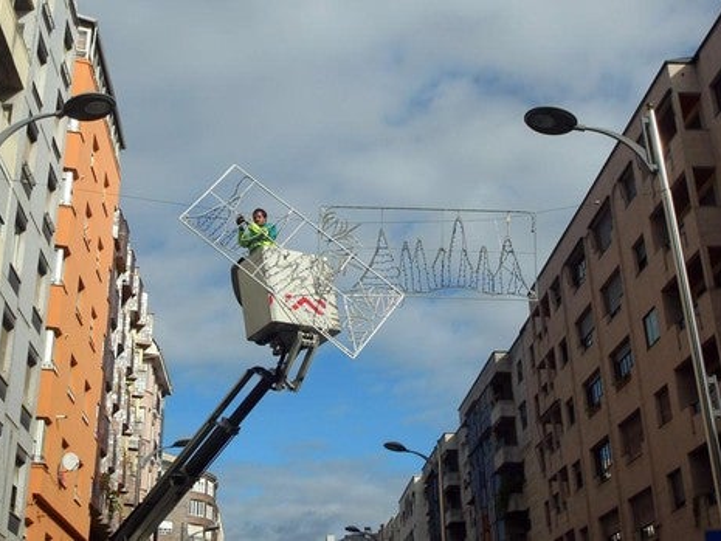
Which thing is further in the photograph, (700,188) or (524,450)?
(524,450)

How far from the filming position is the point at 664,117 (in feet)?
121

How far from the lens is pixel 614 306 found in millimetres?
42854

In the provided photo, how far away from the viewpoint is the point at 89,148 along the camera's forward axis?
135ft

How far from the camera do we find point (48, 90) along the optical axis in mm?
32556

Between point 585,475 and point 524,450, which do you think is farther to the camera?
point 524,450

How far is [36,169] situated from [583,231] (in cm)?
2423

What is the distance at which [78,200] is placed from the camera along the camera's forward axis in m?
38.7

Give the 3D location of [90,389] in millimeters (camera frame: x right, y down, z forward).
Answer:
(-10343, 4579, 40721)

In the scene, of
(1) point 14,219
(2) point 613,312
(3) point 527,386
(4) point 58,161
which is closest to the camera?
(1) point 14,219

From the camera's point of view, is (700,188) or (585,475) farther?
(585,475)

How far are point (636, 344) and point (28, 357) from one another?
21.6 m

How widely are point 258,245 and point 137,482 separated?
39698 mm

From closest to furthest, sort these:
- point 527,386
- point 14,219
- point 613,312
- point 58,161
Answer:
point 14,219 → point 58,161 → point 613,312 → point 527,386

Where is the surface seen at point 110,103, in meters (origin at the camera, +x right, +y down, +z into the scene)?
(-3.69, -2.48, 15.72)

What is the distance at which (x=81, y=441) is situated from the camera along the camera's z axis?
126 feet

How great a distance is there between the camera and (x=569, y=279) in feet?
160

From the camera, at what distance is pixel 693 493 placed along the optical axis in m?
33.9

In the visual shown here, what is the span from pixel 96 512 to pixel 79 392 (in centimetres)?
601

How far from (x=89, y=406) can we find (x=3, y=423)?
13469mm

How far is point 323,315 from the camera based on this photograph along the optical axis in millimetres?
21409

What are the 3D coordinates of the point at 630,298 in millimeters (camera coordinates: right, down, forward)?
(10031, 1039, 40226)

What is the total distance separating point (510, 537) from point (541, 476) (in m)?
6.59
